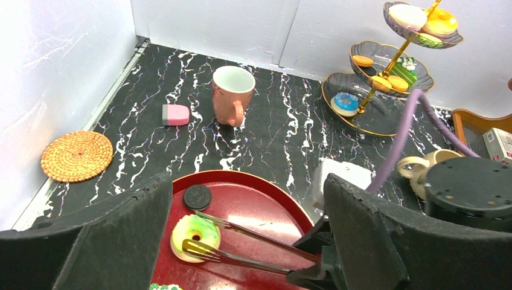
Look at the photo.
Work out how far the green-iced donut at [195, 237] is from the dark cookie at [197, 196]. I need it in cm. 7.0 centimetres
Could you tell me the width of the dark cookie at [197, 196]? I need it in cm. Somewhere near 4.5 centimetres.
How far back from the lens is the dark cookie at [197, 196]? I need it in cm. That's 42.4 centimetres.
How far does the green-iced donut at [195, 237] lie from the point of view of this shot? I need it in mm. The depth is 379 millimetres.
